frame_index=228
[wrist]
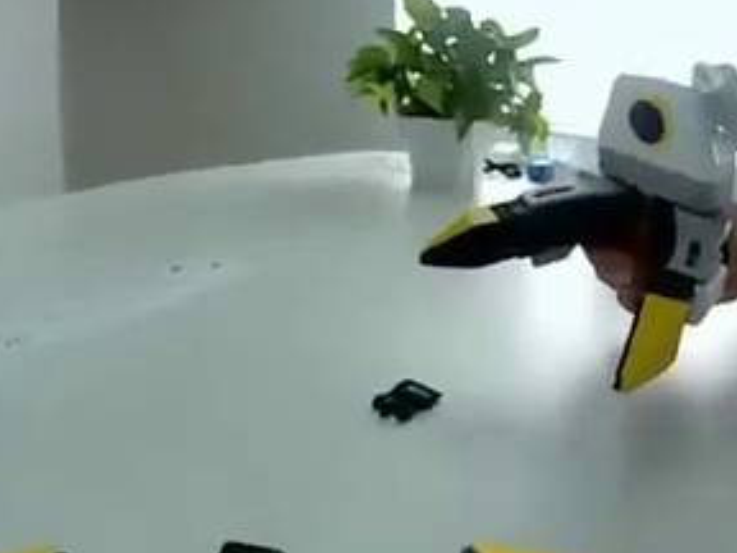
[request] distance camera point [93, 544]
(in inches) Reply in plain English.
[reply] 5.3 in or so.
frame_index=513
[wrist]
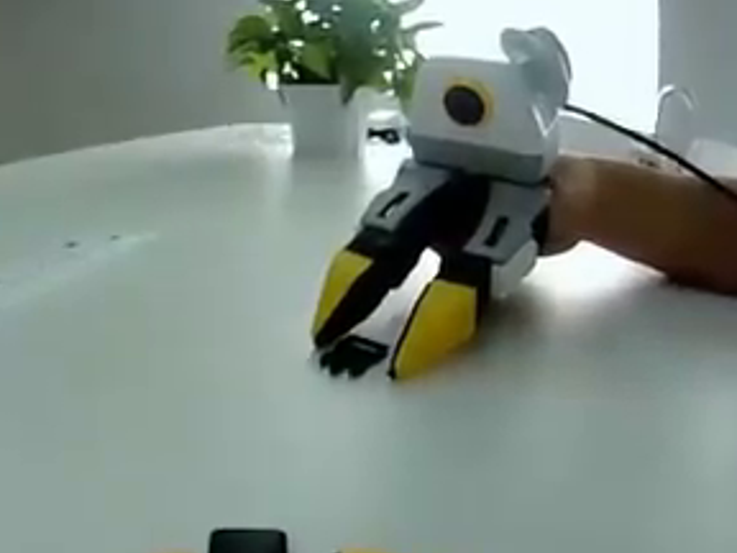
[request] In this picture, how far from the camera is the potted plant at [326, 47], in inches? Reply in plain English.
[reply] Roughly 31.8 in.
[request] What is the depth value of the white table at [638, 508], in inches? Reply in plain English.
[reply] The white table at [638, 508] sits about 5.9 in away.
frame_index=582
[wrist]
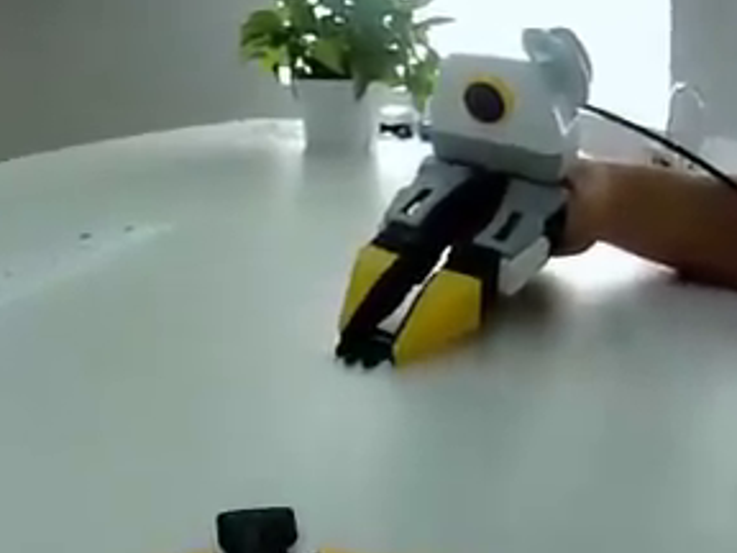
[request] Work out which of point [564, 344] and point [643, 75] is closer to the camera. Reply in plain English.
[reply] Point [564, 344].
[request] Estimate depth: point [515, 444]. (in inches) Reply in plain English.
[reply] I'd estimate 6.8 in.
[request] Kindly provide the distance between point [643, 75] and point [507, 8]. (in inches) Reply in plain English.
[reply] About 24.7 in, straight-line.
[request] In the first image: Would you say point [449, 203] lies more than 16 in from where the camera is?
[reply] yes
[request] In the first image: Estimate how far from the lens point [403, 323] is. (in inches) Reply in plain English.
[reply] Depth: 13.0 in.
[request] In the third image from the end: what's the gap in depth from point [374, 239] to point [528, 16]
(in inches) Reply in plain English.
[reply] 61.4 in more distance.
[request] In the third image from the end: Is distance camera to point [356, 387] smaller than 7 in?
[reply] no
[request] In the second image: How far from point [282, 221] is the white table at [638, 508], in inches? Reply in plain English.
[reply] I'd say 14.1 in.
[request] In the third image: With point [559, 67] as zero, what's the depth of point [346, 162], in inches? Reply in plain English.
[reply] 19.6 in.
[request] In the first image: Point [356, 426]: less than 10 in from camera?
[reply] yes
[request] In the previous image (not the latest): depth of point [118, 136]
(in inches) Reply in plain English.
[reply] 94.7 in, roughly.
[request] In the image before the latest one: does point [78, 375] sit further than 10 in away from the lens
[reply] no
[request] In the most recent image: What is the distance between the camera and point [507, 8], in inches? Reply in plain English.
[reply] 80.7 in from the camera.
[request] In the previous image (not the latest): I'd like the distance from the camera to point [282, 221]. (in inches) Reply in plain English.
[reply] Around 17.6 in.
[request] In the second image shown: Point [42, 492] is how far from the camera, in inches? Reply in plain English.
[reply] The depth is 4.9 in.
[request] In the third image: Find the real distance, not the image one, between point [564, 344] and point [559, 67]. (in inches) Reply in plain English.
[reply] ~5.6 in
